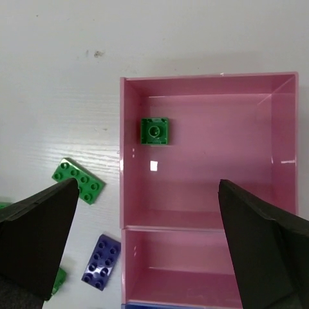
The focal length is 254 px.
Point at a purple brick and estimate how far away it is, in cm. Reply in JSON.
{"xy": [102, 258], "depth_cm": 31.8}
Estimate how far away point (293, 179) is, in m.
0.233
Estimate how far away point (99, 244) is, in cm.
31.8
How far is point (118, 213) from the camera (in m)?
0.323
